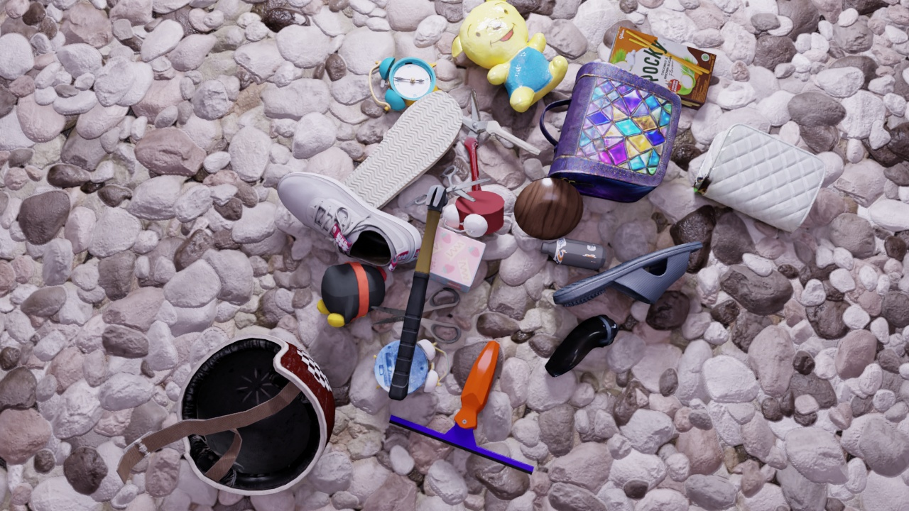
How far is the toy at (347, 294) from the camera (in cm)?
108.7
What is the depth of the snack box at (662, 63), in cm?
120.4
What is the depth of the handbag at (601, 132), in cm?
112.9
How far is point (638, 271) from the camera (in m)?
1.06
